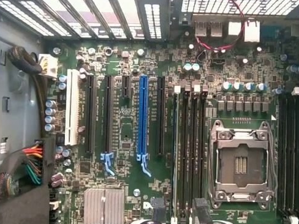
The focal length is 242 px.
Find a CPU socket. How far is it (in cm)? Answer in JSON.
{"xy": [242, 166], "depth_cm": 28.3}
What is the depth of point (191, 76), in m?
0.288
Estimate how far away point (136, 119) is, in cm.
28.6
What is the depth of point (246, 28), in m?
0.259
